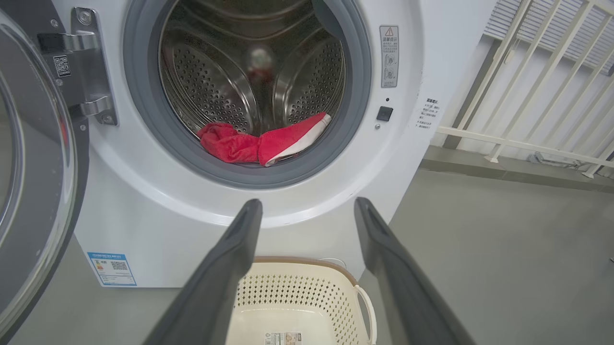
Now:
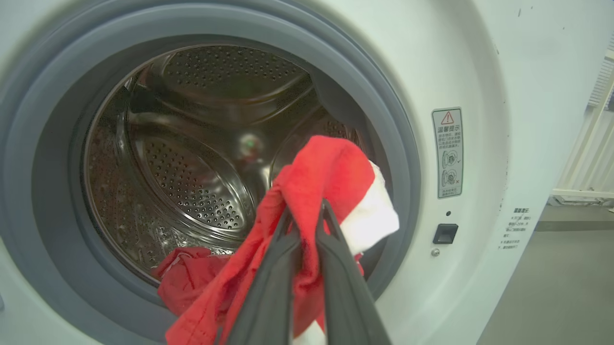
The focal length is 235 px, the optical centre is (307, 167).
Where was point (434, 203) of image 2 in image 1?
[379, 91]
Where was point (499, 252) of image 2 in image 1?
[416, 128]
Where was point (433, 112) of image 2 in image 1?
[380, 26]
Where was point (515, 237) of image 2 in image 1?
[428, 120]
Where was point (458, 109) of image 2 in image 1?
[396, 26]
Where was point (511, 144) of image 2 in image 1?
[426, 53]
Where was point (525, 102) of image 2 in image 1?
[436, 25]
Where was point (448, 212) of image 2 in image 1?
[387, 99]
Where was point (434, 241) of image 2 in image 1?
[377, 118]
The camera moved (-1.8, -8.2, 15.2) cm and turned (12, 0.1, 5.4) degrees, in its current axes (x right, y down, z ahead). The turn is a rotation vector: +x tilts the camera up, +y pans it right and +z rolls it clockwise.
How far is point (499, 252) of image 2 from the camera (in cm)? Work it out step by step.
Same point in image 1: (416, 128)
Lens distortion: small
Without the rotation = (416, 128) rotated by (-12, -0.1, -5.4) degrees = (412, 168)
Shift in x = 412 - 499 = -87 px
Pixels from centre = 412 - 307 = 105 px
Depth = (focal length * move right - pixels from centre * move ahead) / shift = (235 * (-1.8) - 105 * 15.2) / (-87) = (-423 - 1596) / (-87) = -2019 / (-87) = 23.2 cm
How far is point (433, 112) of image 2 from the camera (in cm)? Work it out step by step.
Same point in image 1: (380, 26)
Lens distortion: small
Without the rotation = (380, 26) rotated by (-12, -0.1, -5.4) degrees = (362, 81)
Shift in x = 362 - 433 = -71 px
Pixels from centre = 362 - 307 = 55 px
Depth = (focal length * move right - pixels from centre * move ahead) / shift = (235 * (-1.8) - 55 * 15.2) / (-71) = (-423 - 836) / (-71) = -1259 / (-71) = 17.7 cm
